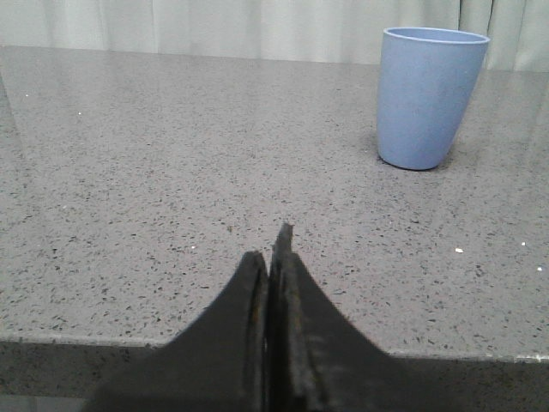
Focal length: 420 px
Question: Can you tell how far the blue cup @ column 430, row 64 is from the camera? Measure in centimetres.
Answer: I'd say 30.4 centimetres.

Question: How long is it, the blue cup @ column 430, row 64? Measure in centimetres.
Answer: It measures roughly 12.0 centimetres.

